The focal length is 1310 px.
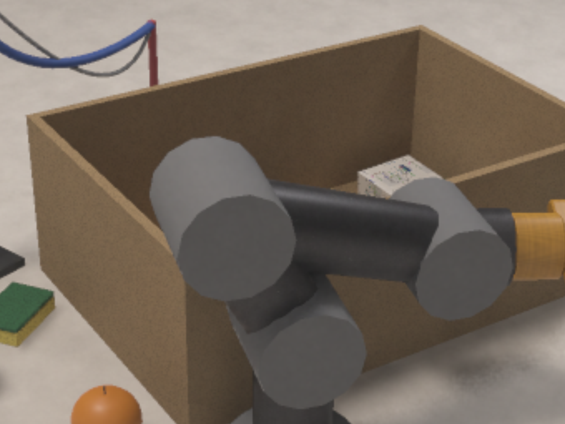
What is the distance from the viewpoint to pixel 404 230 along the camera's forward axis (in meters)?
1.30

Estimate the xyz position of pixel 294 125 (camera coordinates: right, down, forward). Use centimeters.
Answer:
(1.7, -11.9, 181.8)

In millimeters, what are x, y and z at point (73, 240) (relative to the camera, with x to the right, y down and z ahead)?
(-248, 34, 1569)

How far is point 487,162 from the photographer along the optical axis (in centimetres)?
180.8

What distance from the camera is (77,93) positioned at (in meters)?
2.18

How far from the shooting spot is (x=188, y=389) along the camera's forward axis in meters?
1.38

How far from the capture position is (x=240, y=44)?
237.8 cm

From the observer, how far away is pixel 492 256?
1340mm

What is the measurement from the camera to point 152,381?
146.7cm

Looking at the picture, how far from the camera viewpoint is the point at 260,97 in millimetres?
1764

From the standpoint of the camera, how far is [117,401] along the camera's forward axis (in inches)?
53.69

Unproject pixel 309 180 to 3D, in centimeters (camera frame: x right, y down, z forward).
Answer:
(3.9, -4.5, 187.7)
